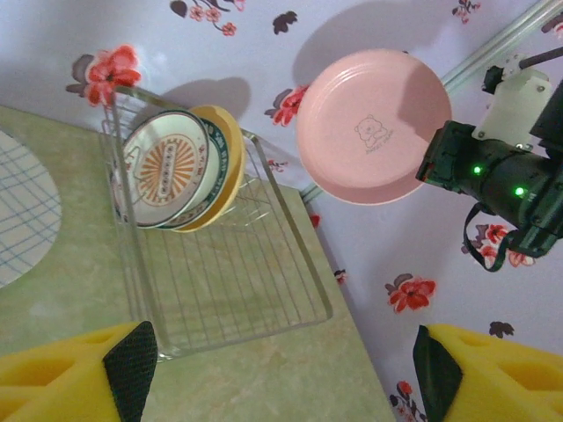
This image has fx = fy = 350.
Operator: Tell me the distance from the viewpoint to the spot at (29,210). No need to be exact.
Robot: around 42 centimetres
Operator: the depth at the orange-yellow plate seen at (232,165)? No need to be exact.
Robot: around 48 centimetres
Operator: The checked plate seen at (22,211) or the spot at (561,110), farther from camera?
Robot: the checked plate seen at (22,211)
Operator: Depth-wise, the spot at (343,372) or the spot at (41,135): which comes first?
Robot: the spot at (41,135)
Operator: Depth check: which is nearer the camera, the spot at (385,316) or the spot at (387,161)?
Robot: the spot at (387,161)
Operator: how far the orange-yellow plate seen at (232,165) from the checked plate seen at (22,211)
No need to be exact.
Robot: around 26 centimetres
Operator: distance camera the spot at (529,246)
No need to be exact.
Robot: around 26 centimetres
